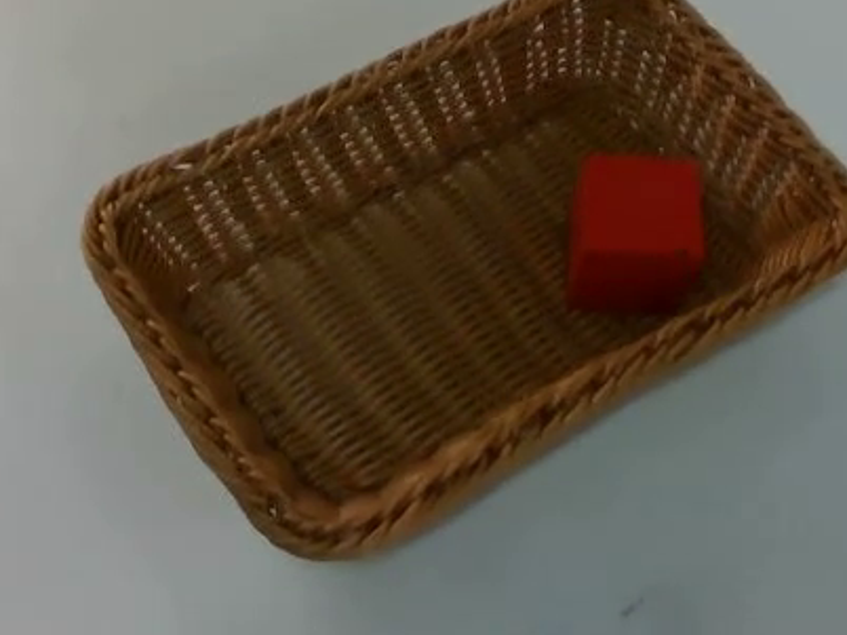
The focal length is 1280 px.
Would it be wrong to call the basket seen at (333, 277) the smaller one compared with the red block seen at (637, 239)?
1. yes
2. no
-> 1. yes
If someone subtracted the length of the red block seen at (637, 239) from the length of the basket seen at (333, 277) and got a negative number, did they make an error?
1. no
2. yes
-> 2. yes
